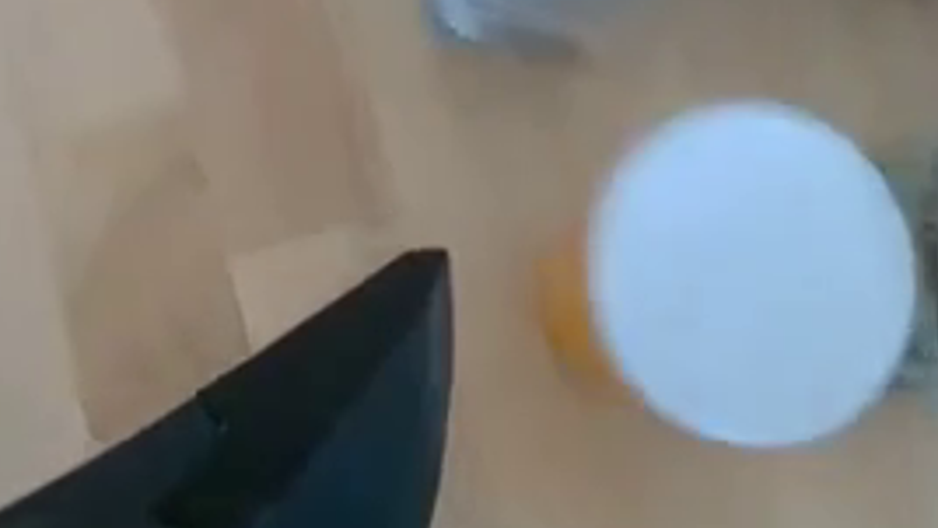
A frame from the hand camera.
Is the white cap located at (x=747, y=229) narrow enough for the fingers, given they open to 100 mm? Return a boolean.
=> true
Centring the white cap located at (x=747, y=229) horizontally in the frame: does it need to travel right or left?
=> left
